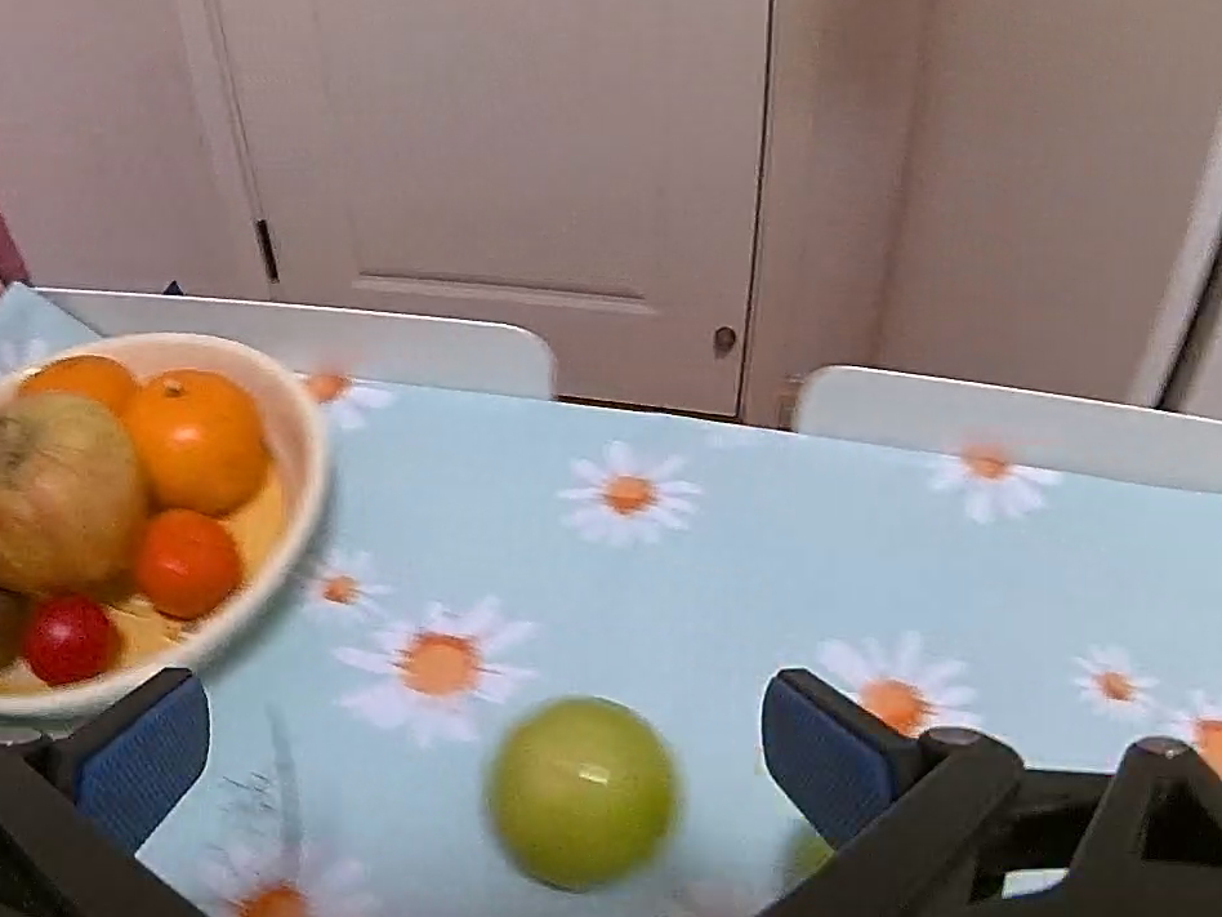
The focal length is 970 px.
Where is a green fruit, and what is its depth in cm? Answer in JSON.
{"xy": [583, 792], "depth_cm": 23.4}
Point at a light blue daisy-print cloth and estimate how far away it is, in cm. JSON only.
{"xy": [504, 560], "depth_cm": 35.4}
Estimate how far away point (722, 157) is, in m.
1.20
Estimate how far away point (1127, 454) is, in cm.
34.1
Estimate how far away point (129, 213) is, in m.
1.24
